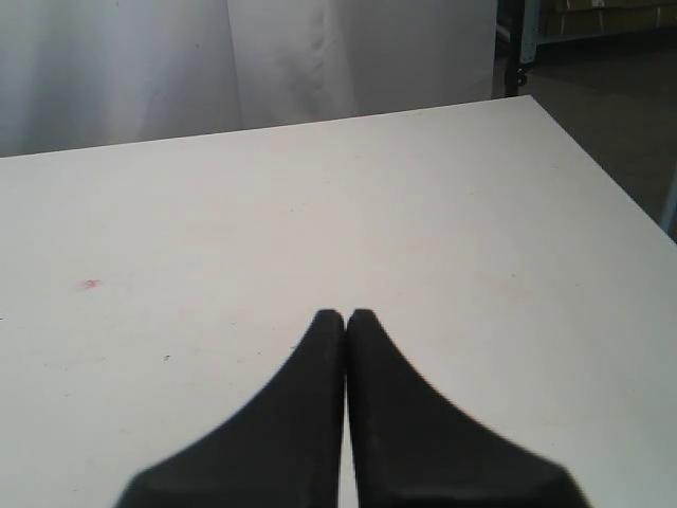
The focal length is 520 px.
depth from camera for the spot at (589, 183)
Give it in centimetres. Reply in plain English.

From the lens, the spot at (589, 183) is about 49.1 cm away.

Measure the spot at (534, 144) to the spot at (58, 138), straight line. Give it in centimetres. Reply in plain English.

Straight-line distance, the spot at (534, 144) to the spot at (58, 138): 73.0 cm.

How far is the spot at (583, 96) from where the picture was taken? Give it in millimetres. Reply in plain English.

Seen from the camera, the spot at (583, 96) lies at a depth of 2399 mm.

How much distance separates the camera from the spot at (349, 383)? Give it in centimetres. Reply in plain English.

The z-distance from the camera to the spot at (349, 383) is 10.0 cm.

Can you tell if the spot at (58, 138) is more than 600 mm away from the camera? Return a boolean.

true

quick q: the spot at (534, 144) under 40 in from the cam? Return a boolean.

true

